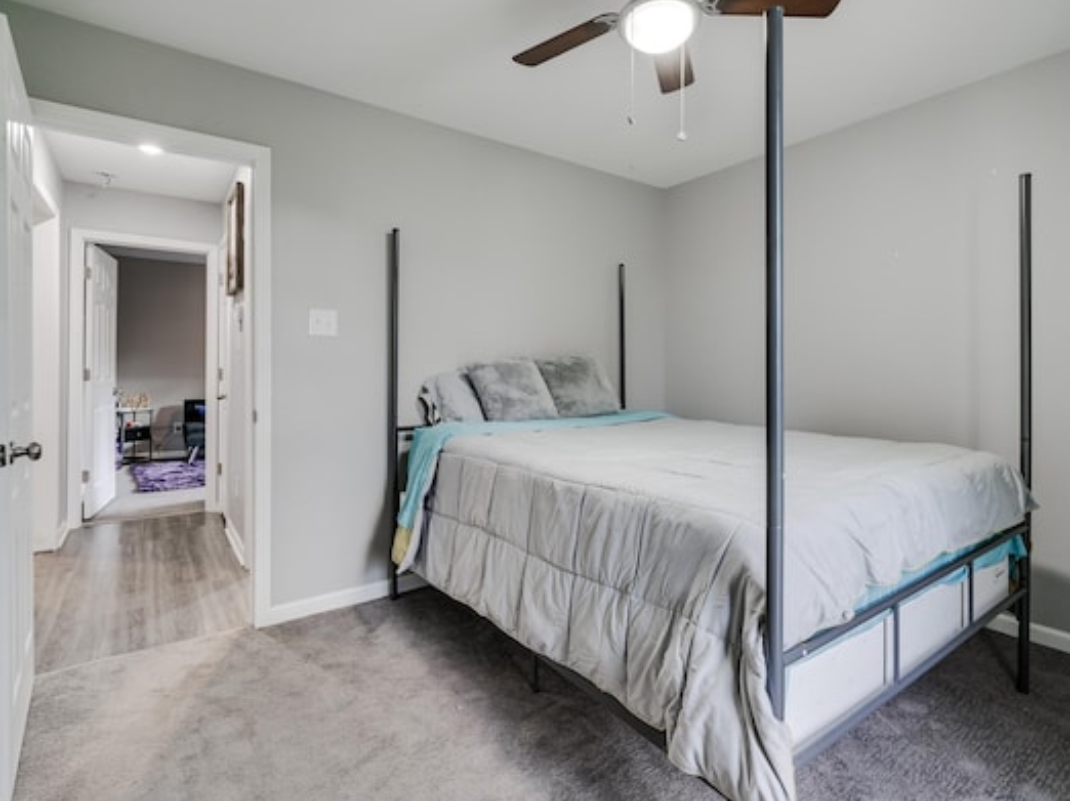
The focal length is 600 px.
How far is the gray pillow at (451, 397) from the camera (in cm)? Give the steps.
Endpoints: (417, 398), (477, 398)
True span ≈ 30.5 cm
Span in the image = 477 - 417 = 60 px
Distance = focal length × true span / span in the image = 600 × 30.5 / 60 = 305.0 cm
